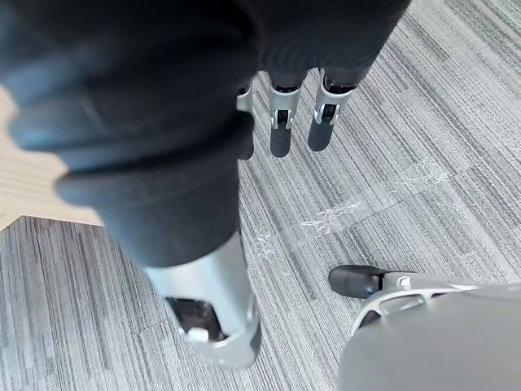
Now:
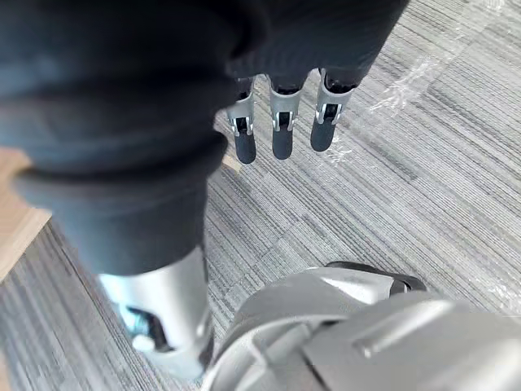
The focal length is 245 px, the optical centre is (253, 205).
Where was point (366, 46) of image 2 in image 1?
on the gripper
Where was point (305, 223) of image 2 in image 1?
hidden
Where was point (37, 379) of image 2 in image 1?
out of view
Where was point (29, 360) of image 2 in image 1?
out of view
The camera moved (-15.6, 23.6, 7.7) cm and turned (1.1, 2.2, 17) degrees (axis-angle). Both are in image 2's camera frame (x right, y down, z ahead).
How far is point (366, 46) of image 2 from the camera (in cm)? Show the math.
Same point in image 1: it moves with the camera, so can't triangulate
Depth by eye ~ 6.6 cm
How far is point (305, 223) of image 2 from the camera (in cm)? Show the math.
Same point in image 1: hidden, so can't triangulate
Depth by eye ~ 55.0 cm
